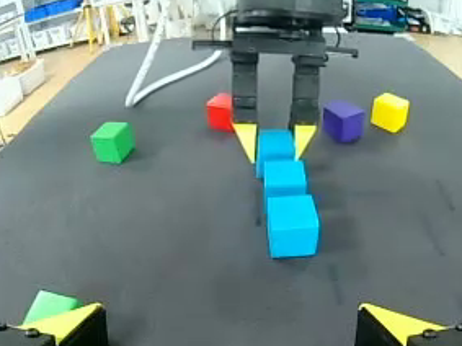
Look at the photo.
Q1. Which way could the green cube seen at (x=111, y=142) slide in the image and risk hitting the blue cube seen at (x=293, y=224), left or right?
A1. right

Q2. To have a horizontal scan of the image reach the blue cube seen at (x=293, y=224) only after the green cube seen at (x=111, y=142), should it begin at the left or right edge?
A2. left

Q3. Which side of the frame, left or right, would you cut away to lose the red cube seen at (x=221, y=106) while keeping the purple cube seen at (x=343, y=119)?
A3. left

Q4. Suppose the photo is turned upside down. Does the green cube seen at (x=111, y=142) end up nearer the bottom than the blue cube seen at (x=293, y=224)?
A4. yes

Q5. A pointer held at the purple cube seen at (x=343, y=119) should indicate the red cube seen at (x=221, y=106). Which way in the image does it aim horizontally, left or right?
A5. left

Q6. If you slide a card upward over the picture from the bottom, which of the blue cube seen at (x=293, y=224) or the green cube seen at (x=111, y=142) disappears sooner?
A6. the blue cube

